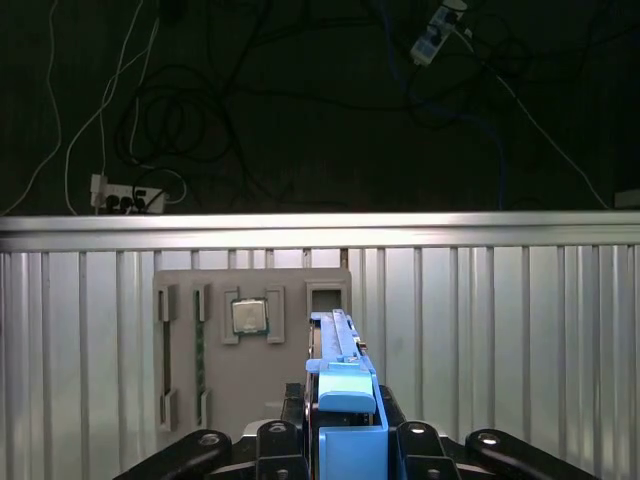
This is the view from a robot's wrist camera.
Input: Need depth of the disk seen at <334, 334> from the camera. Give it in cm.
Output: 19.3 cm
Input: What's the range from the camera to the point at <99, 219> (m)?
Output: 0.418 m
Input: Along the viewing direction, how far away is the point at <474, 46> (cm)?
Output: 124.9 cm
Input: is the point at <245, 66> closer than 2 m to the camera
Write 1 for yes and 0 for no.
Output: 1
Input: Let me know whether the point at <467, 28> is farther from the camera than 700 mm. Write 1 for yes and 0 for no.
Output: 1
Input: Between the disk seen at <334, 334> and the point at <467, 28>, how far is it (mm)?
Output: 1361 mm
